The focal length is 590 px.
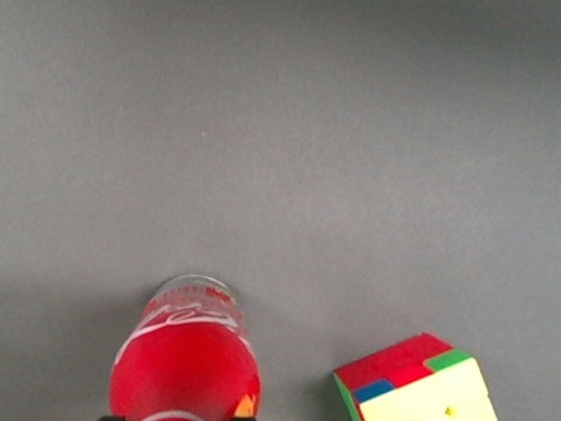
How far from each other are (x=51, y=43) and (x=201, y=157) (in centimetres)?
8.7

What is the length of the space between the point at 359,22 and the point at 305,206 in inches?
3.53

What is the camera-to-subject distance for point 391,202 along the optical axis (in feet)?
0.95

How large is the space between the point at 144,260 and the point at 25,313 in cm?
6.2

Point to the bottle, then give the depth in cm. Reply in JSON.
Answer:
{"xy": [185, 374], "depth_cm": 15.5}

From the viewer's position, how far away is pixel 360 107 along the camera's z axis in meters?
0.29

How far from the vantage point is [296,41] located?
11.09 inches

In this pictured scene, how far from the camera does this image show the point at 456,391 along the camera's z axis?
256mm

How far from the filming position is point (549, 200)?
0.30m

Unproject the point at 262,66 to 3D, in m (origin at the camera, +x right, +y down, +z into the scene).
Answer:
(-0.009, -0.067, 0.279)

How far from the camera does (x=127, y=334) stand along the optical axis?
270 millimetres

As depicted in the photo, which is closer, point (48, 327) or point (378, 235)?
point (48, 327)

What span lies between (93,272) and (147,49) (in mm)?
106

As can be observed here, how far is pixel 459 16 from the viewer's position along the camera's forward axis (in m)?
0.29

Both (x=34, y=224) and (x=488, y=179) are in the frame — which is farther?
(x=488, y=179)

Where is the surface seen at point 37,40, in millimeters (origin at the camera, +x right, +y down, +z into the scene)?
(-111, -78, 262)

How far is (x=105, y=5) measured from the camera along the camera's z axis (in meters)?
0.27

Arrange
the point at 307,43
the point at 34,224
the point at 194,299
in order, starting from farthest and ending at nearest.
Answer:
the point at 307,43 > the point at 34,224 > the point at 194,299
